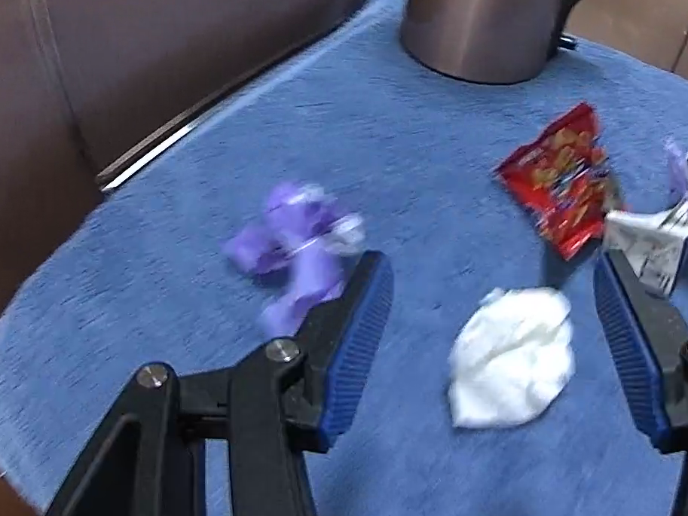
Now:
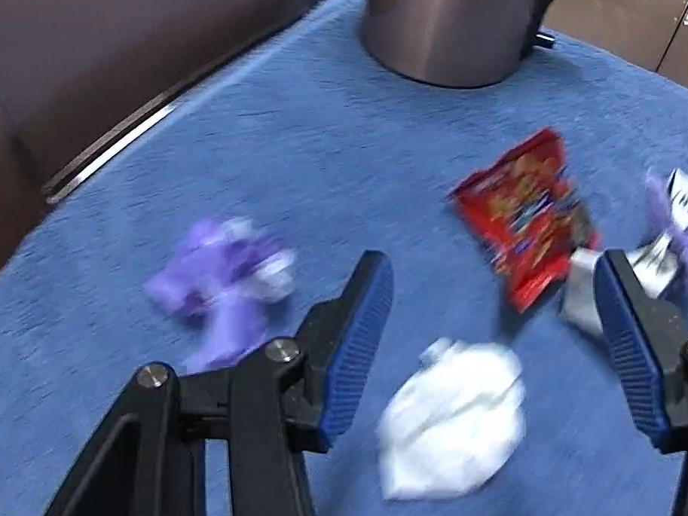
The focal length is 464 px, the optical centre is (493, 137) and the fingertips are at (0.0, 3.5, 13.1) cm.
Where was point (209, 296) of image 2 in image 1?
[291, 250]
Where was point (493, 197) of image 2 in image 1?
[534, 170]
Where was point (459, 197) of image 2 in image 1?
[502, 173]
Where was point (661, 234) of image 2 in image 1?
[682, 200]
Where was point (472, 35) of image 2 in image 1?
[503, 38]
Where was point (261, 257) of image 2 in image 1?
[334, 217]
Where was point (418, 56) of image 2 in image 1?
[455, 56]
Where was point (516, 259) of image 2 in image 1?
[558, 219]
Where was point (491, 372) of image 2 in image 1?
[546, 307]
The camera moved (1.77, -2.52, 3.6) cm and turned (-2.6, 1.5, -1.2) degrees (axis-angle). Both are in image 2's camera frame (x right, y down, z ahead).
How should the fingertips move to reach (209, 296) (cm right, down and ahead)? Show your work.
Match in image 1: (291, 250)
Lens distortion: too large to triangulate
Depth ≈ 15.1 cm
Right of the camera ≈ -11.3 cm
Down from the camera ≈ 6.3 cm
Offset = (right, down, depth) - fingertips = (-11.3, 6.3, 15.1) - (0.0, 3.5, 13.1) = (-11.3, 2.8, 2.0) cm
Would the fingertips close on that exact spot? no
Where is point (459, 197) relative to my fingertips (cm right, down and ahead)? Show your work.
Match in image 1: (502, 173)
Lens distortion: small
Corrected for the turn = (502, 173) rotated by (2.6, -1.5, 1.2) degrees = (489, 152)
Parallax in y = 152 - 197 = -45 px
Pixels from centre = 152 - 137 = 15 px
Depth = (focal length · move down - pixels from centre · move ahead) / parallax = (464 · (-2.52) - 15 · 3.6) / (-45) = (-1169.28 - 54) / (-45) = -1223.28 / (-45) = 27.2 cm
Right of the camera = (x - centre x) · depth / focal length = (459 - 493) · 27.2 / 464 = -2.0 cm
Down from the camera = (y - centre y) · depth / focal length = (197 - 137) · 27.2 / 464 = 3.5 cm
Offset = (right, down, depth) - fingertips = (-2.0, 3.5, 27.2) - (0.0, 3.5, 13.1) = (-2.0, 0.0, 14.1) cm
Would the fingertips close on that exact spot? no
